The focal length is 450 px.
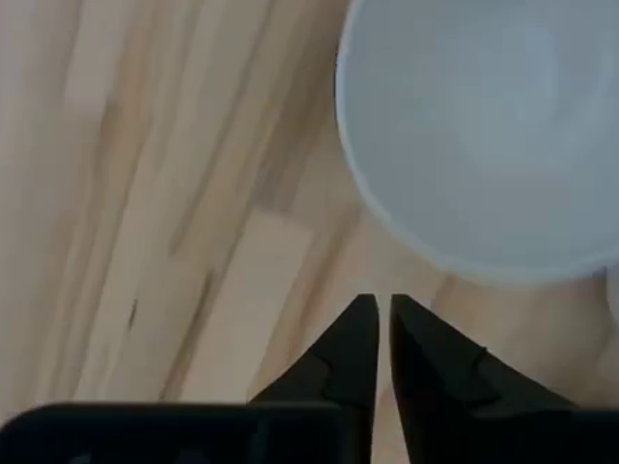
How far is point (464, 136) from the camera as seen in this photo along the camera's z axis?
0.24 m

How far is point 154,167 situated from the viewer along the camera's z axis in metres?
0.27

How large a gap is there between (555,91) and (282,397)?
24.2 cm

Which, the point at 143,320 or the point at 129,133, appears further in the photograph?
the point at 143,320

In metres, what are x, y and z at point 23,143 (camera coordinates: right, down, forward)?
(-0.162, -0.050, 0.271)

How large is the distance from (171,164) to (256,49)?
0.269ft

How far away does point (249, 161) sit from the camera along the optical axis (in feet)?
0.89

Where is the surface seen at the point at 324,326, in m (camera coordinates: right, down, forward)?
(0.011, 0.064, 0.307)

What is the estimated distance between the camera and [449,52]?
0.756 feet

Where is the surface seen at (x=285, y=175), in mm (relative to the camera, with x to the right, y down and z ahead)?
(-14, -34, 273)

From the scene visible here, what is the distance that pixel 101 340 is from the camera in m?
0.31

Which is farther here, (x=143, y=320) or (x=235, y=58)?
(x=143, y=320)

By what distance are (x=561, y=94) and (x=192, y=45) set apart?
20.1cm

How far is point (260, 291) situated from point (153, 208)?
83 millimetres

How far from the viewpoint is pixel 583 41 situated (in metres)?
0.23

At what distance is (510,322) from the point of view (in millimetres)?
302

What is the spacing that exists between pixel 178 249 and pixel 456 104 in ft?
0.61

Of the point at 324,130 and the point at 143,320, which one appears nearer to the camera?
the point at 324,130

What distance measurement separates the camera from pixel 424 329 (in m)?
0.08

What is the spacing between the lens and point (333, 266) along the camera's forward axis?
0.29 m

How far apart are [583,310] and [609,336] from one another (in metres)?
0.03
